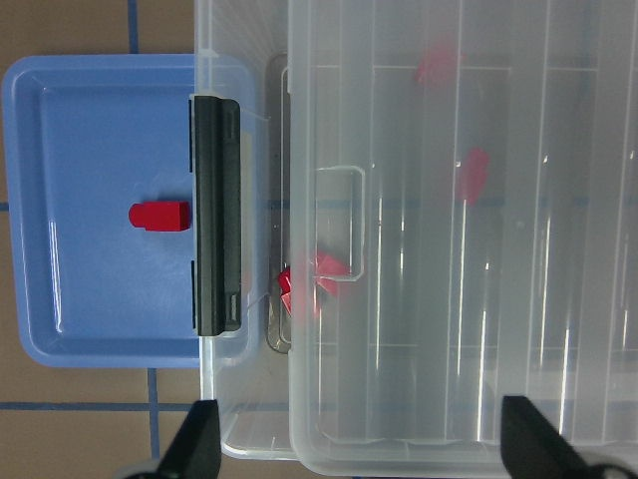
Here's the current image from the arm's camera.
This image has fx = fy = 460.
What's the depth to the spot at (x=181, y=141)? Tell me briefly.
The depth is 50.2 centimetres.

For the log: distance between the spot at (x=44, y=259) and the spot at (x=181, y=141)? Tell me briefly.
Approximately 20.4 centimetres.

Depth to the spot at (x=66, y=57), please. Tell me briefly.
Approximately 47.4 centimetres.

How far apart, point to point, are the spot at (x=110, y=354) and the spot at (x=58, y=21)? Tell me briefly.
Around 36.4 centimetres, point to point.

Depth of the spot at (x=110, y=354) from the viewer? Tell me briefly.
Maybe 51.2 centimetres.

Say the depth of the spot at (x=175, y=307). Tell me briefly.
The spot at (x=175, y=307) sits about 52.4 centimetres away.

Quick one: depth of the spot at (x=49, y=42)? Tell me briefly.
About 49.5 centimetres from the camera.

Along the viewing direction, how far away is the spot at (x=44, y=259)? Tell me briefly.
51.4 centimetres from the camera.

